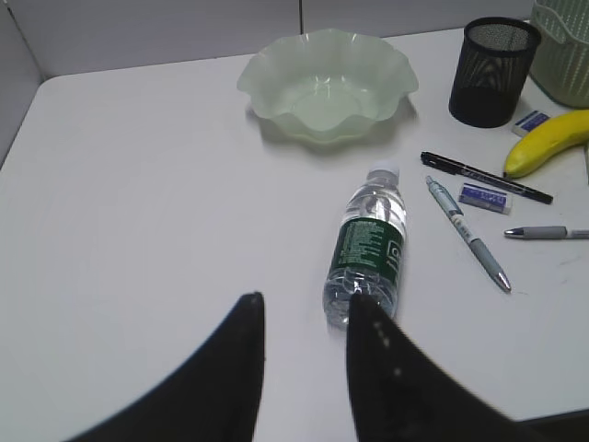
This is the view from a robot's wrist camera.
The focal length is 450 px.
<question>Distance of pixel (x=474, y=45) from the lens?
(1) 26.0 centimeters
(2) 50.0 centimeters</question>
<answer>(2)</answer>
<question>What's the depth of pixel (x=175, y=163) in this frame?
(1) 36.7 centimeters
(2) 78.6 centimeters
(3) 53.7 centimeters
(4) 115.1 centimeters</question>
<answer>(3)</answer>
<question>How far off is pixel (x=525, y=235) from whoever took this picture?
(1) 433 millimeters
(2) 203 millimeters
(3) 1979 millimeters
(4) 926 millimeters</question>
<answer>(1)</answer>
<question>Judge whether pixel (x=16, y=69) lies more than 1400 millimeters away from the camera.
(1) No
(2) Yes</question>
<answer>(1)</answer>
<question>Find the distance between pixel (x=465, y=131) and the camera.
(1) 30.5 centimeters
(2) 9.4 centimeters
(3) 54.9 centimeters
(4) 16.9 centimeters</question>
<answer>(3)</answer>
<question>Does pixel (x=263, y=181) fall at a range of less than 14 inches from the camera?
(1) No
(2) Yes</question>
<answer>(1)</answer>
